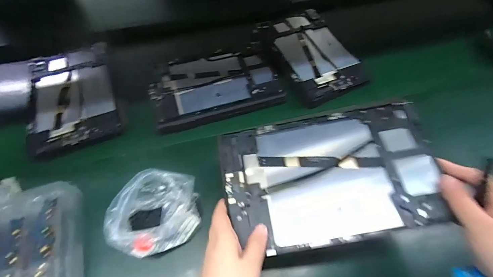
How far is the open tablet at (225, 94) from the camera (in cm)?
51.6
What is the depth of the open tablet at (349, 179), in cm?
31.1
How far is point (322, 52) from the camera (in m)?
0.558
